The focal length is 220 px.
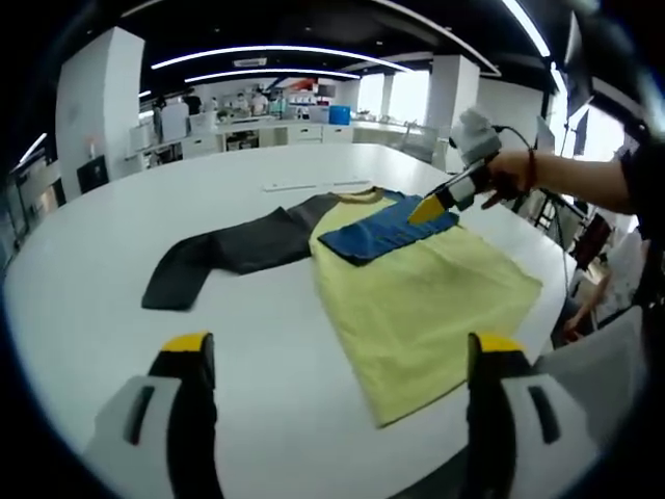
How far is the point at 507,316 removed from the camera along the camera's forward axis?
0.233 m

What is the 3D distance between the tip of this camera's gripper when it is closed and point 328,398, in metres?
0.090

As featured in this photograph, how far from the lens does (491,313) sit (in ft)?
0.783

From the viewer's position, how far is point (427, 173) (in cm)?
79.5

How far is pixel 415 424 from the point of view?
134 millimetres

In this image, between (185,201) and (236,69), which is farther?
(236,69)

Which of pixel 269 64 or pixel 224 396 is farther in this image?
pixel 269 64

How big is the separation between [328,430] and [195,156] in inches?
97.52

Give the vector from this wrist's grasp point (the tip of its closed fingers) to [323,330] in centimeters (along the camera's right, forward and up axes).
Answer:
(-1.4, 9.3, -4.0)

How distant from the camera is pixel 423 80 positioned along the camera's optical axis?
163.91 inches

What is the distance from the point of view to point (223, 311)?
0.219 m

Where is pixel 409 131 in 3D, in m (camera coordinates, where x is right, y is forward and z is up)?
(1.029, 2.796, 1.640)

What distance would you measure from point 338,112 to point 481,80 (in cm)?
423.4

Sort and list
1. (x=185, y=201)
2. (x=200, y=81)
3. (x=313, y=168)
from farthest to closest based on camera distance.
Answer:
1. (x=200, y=81)
2. (x=313, y=168)
3. (x=185, y=201)

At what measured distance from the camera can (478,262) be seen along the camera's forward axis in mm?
332

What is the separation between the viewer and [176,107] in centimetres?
141.9

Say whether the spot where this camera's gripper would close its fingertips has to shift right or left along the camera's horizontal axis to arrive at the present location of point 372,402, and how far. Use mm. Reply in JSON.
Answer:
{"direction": "right", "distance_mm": 31}

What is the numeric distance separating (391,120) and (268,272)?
5.703 m

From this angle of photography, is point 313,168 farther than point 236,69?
No

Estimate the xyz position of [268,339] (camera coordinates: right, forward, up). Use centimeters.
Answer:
(-7.2, 20.0, -9.8)

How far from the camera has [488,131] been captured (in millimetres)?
223

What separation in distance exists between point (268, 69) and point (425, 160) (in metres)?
5.615

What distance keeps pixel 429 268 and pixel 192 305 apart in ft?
1.087

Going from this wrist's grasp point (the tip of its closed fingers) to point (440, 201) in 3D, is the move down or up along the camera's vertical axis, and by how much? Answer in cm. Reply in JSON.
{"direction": "up", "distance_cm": 10.6}

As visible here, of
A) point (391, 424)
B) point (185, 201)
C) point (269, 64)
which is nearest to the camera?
point (391, 424)

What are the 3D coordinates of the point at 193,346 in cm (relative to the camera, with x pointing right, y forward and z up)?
(-6.7, 7.6, -4.7)

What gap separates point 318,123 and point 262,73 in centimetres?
457.8
